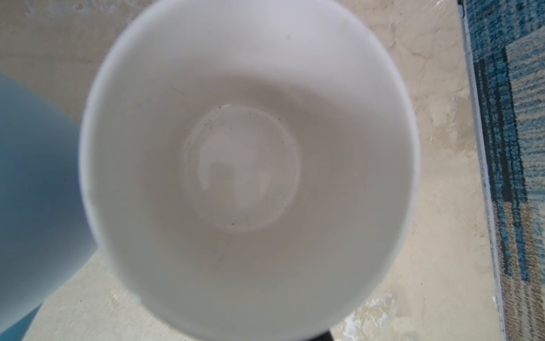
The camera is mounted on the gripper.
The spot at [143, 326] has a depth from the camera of 0.135 m.
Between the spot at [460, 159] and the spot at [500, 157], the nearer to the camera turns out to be the spot at [460, 159].
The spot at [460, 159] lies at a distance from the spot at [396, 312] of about 0.114 m.
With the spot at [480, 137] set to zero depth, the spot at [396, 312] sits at -0.077 m.
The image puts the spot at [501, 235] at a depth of 0.230 m.
